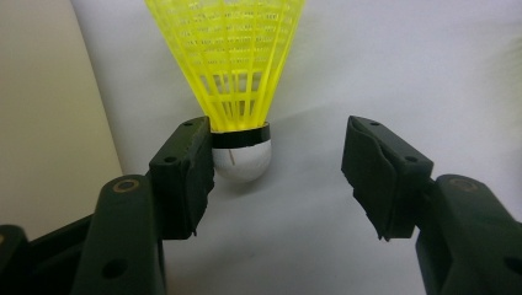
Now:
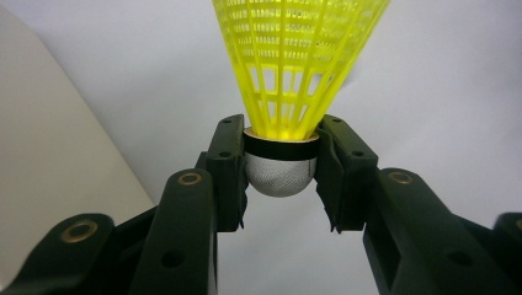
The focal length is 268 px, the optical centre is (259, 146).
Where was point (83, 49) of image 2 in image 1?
[132, 37]
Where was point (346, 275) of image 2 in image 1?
out of view
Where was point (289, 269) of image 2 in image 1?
out of view
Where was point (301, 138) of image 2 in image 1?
moved
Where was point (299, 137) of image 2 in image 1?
moved
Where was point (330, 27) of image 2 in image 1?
moved
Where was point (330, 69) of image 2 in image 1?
moved
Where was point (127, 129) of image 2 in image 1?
hidden
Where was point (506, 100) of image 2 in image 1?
out of view
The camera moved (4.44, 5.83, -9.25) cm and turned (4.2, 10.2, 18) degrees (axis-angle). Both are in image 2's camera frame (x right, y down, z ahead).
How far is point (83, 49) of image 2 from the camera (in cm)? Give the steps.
In image 1: (132, 37)
Lens distortion: small
With the camera's turn undone = (132, 37) rotated by (-4.2, -10.2, -18) degrees = (43, 104)
Disparity in y = 104 - 49 = 55 px
Pixels from centre = 104 - 146 = -42 px
Depth = (focal length × move down - pixels from centre × move ahead) / disparity = (268 × 5.83 - (-42) × (-9.25)) / 55 = (1562.44 - 388.5) / 55 = 1173.94 / 55 = 21.3 cm
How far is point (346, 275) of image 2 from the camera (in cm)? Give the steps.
In image 1: out of view, so can't triangulate
Estimated depth ≈ 20.8 cm
